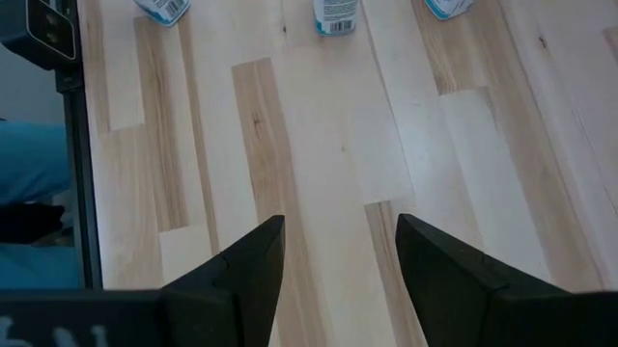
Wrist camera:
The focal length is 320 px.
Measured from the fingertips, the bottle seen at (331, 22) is 22.0 cm away.
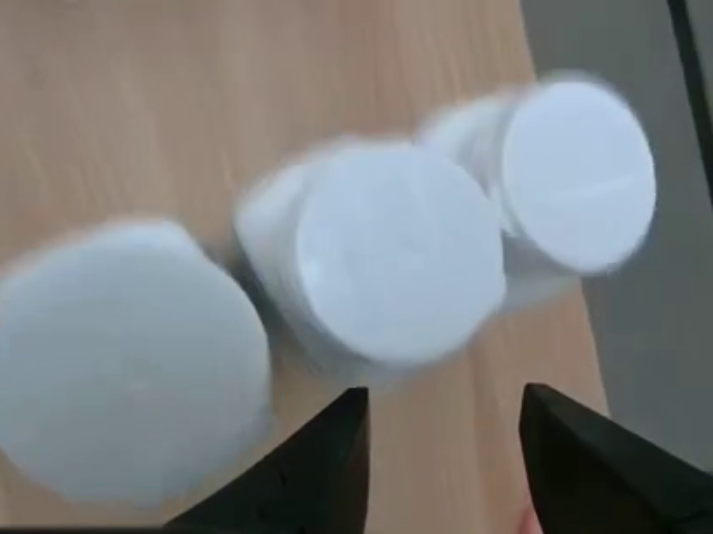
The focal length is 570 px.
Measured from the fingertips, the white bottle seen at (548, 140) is 5.6 cm away.
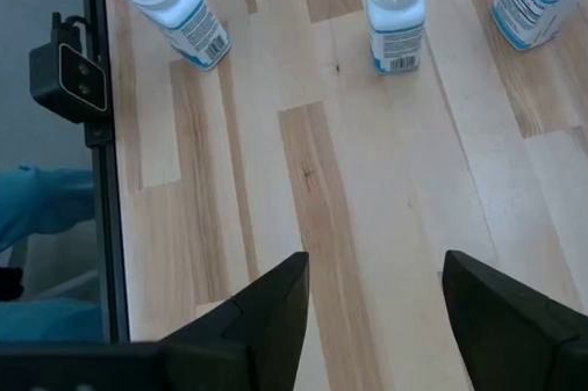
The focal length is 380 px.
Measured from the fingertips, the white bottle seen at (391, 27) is 19.5 cm away.
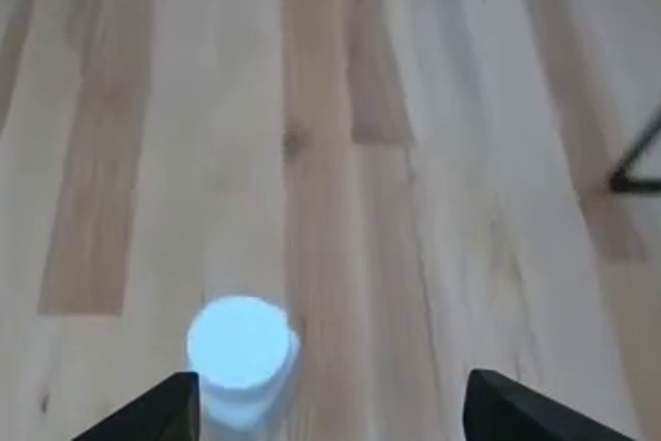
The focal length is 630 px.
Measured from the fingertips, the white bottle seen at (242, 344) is 12.9 cm away.
